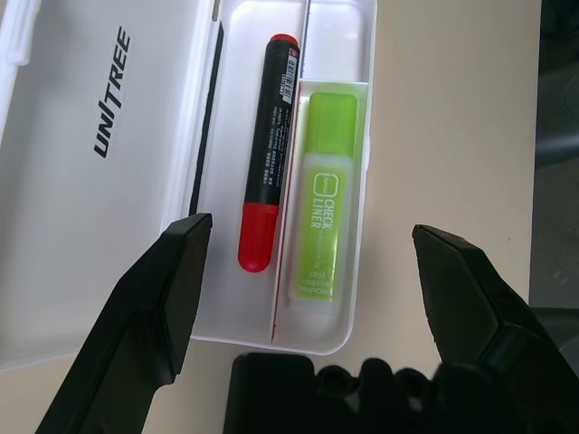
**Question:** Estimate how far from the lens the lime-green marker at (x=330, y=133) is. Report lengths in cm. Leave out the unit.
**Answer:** 17.8

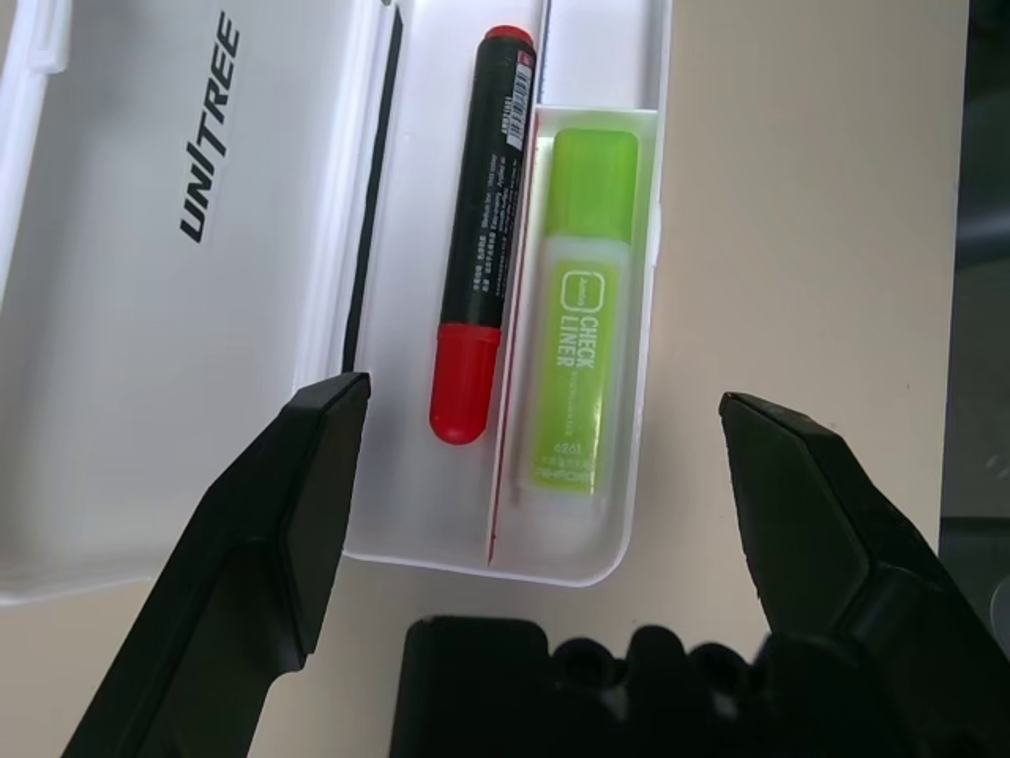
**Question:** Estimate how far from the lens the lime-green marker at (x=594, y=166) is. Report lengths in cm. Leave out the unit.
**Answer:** 17.8

